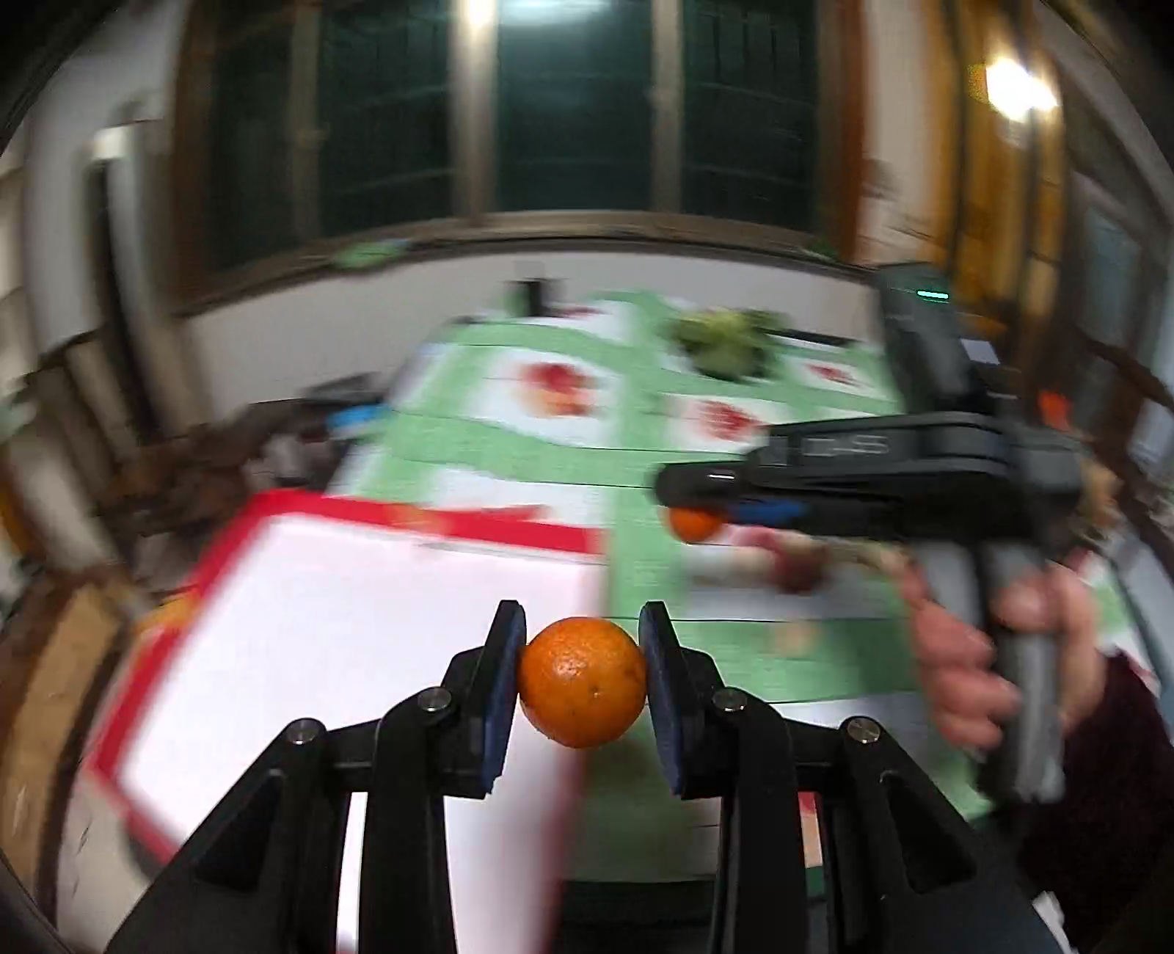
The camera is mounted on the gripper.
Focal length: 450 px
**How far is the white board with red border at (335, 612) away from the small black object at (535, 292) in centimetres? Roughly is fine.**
around 51 centimeters

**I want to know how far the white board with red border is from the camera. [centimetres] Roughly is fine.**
around 24 centimeters

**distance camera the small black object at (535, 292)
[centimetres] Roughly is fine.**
around 59 centimeters

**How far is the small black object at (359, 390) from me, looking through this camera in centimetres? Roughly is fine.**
around 120 centimeters

